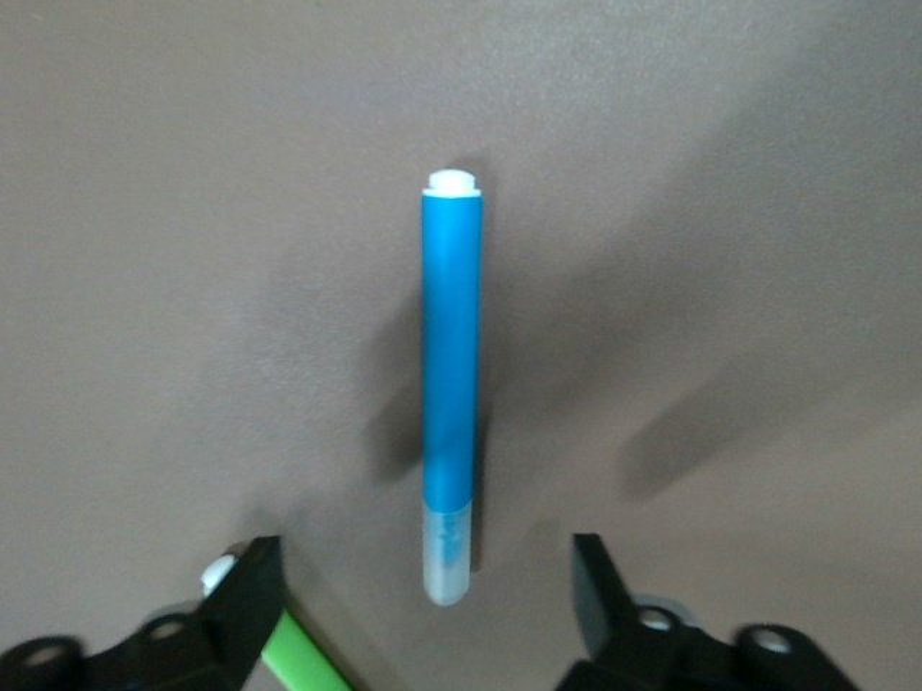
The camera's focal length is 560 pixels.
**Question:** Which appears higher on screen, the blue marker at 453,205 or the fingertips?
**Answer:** the blue marker at 453,205

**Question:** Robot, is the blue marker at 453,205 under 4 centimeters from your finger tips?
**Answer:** no

